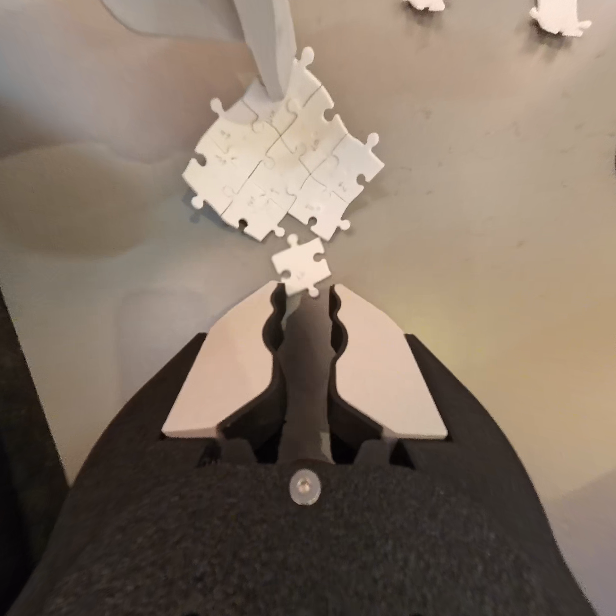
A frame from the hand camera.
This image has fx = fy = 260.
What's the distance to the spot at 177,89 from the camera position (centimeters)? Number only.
16.2
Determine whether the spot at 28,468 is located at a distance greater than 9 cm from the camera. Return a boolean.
True
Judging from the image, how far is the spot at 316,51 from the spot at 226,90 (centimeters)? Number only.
6.4
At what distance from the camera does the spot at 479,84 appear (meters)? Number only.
0.168
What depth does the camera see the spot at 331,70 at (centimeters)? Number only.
16.7
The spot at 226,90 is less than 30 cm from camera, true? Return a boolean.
True
